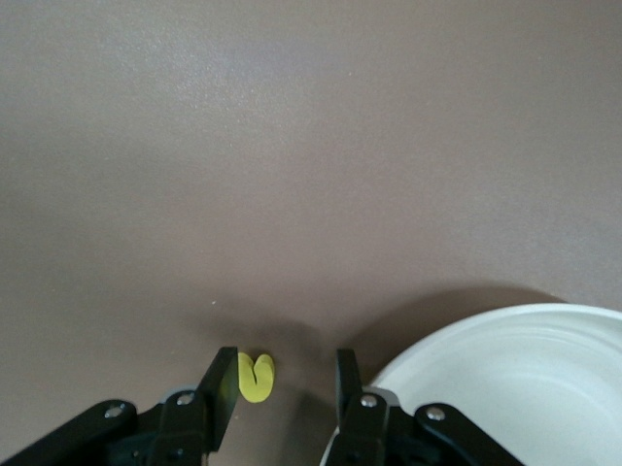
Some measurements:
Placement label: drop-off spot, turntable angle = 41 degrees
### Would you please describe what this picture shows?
Two black gripper fingers reach over a plain beige-grey surface, with a small yellow curved piece beside the left finger and part of a round white dish at the lower right.

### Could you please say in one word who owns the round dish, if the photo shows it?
Unknown

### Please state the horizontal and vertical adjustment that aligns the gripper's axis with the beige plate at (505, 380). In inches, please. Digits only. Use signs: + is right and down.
(+3.9, +0.4)

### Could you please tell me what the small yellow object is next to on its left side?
A black gripper finger

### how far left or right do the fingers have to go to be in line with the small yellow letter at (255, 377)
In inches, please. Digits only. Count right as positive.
-0.6

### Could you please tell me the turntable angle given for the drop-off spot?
The turntable angle for the drop-off spot is 41 degrees.

